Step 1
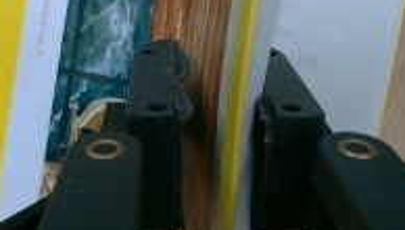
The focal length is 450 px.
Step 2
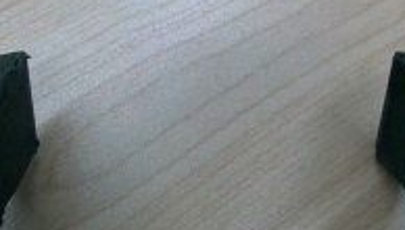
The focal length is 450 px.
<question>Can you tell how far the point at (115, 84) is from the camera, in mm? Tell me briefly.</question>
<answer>108 millimeters, roughly.</answer>
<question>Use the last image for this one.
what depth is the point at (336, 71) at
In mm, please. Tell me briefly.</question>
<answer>The point at (336, 71) sits about 113 millimeters away.</answer>
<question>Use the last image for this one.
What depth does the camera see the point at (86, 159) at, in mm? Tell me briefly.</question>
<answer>Close to 101 millimeters.</answer>
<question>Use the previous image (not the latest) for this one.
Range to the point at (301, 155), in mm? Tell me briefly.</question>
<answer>83 millimeters from the camera.</answer>
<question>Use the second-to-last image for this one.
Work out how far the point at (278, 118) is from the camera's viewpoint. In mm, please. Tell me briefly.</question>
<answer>80 millimeters, roughly.</answer>
